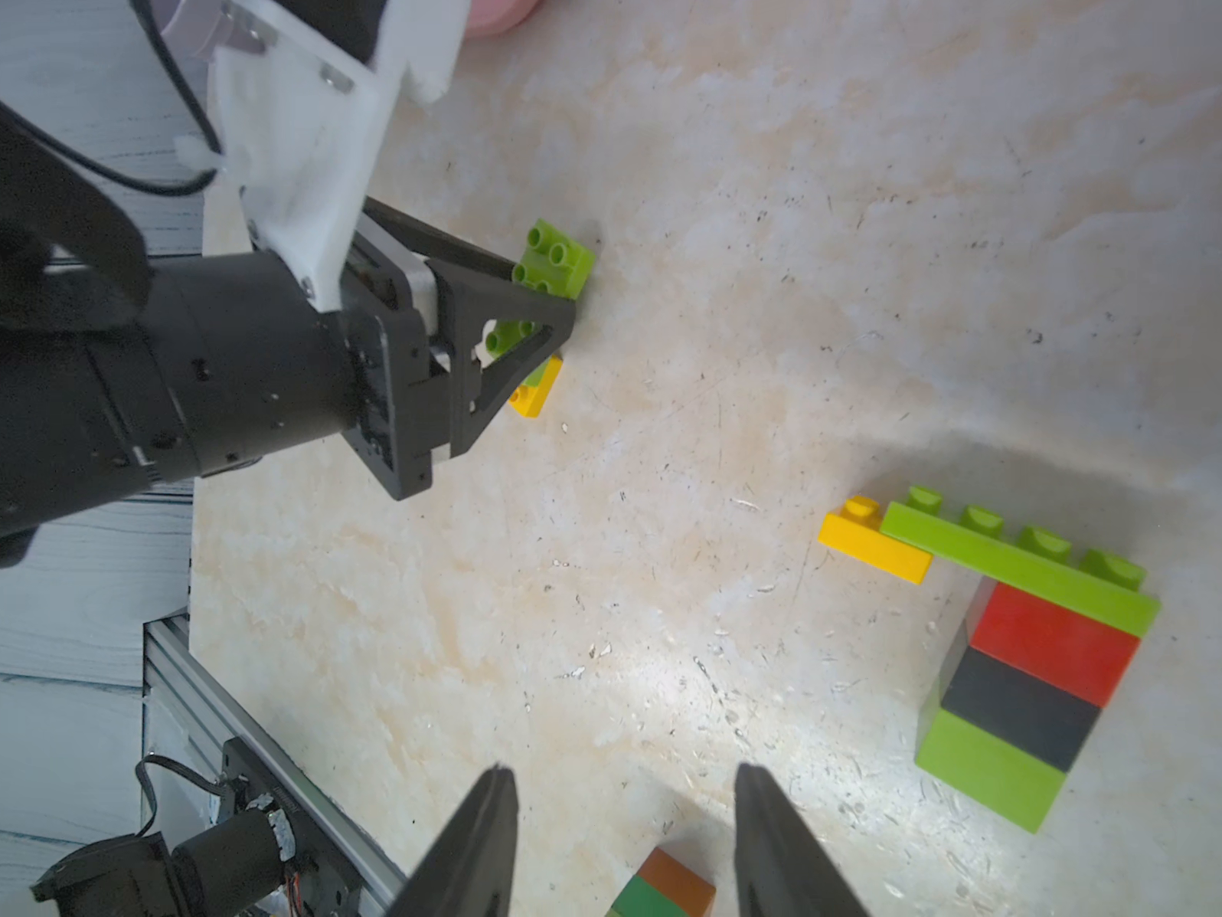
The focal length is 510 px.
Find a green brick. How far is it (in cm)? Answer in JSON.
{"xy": [982, 765], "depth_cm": 14.7}
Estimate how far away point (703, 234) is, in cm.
21.4
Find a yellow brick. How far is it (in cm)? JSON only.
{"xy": [849, 525], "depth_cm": 16.4}
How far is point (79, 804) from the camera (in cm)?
56.9
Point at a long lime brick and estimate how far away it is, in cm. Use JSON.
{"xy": [1094, 589], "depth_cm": 13.3}
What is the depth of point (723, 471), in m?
0.22
